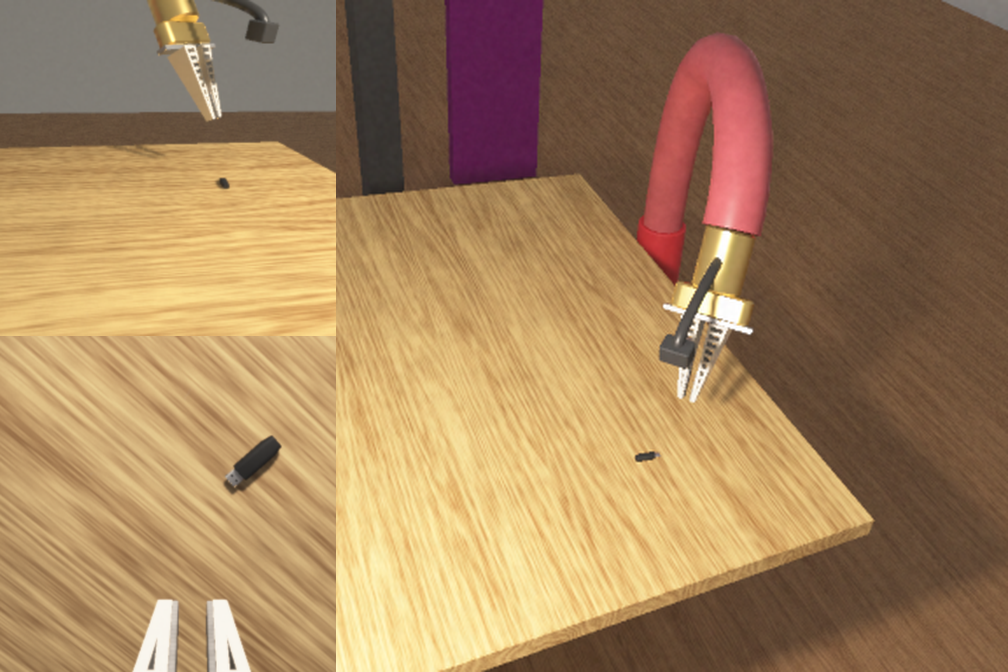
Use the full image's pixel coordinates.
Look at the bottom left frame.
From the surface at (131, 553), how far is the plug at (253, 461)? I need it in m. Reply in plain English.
Close to 0.088 m.
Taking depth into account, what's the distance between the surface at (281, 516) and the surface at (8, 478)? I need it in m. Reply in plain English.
approx 0.155 m
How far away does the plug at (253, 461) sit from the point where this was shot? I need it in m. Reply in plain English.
Roughly 0.175 m from the viewpoint.
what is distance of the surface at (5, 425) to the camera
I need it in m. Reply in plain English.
0.195 m, roughly.
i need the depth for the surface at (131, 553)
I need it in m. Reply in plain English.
Its depth is about 0.204 m.
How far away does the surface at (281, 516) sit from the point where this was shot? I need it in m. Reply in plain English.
Somewhere near 0.188 m.
